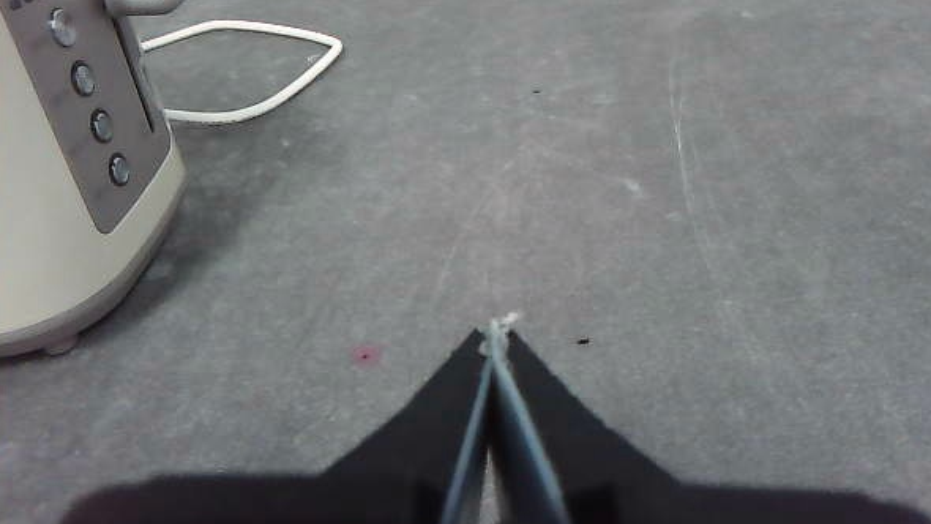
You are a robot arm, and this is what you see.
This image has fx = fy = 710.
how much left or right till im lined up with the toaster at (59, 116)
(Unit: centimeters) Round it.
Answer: 17 centimeters left
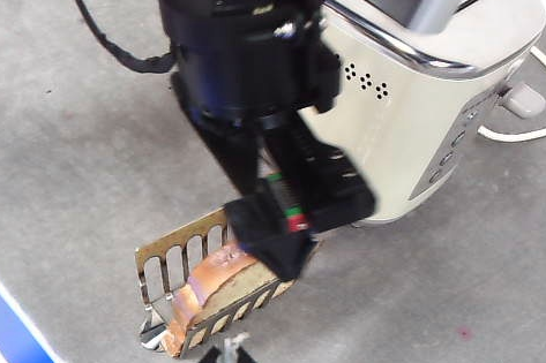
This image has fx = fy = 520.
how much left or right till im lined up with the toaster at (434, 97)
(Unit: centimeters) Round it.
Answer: 13 centimeters right
